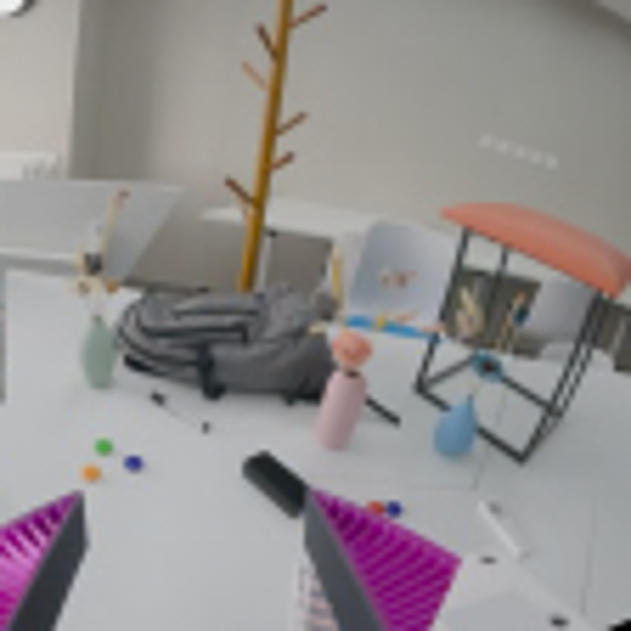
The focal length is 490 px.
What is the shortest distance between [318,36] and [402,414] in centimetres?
234.4

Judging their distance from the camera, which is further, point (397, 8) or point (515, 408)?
point (397, 8)

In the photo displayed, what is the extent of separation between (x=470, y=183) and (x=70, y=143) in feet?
7.82

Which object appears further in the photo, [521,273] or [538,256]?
[521,273]

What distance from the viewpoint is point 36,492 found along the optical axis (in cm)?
62.3

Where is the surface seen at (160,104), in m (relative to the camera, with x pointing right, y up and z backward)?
(-0.879, 1.285, -2.677)

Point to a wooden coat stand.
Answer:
[267,109]

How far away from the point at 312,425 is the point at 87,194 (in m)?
1.29

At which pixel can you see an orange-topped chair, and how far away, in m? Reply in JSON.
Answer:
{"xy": [526, 250], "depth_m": 0.872}

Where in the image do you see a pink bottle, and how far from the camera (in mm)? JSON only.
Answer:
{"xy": [352, 397], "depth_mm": 873}

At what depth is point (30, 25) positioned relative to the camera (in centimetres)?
202.8

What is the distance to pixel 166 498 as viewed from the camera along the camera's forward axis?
0.70m

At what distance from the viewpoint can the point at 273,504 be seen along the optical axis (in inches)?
29.48

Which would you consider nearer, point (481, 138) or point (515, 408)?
point (515, 408)

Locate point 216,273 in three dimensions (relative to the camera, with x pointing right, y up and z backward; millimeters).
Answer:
(-626, 274, -3122)

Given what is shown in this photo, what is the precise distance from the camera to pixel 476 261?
2.62 m

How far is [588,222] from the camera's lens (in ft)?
9.79

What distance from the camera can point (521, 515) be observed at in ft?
2.73

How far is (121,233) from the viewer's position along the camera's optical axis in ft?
5.79

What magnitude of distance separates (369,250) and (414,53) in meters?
1.52

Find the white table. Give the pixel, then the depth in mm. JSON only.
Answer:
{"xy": [177, 532], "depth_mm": 644}
